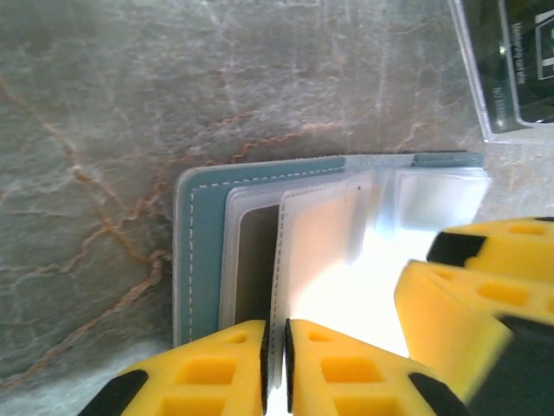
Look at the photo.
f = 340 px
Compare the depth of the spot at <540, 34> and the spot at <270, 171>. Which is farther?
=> the spot at <540, 34>
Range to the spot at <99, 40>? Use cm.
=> 6.5 cm
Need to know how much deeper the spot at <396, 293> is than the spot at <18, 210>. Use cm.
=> 4.1 cm
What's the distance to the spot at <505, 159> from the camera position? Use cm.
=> 19.4 cm
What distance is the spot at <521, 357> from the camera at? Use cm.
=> 6.8 cm
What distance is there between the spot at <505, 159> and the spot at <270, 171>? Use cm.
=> 17.1 cm
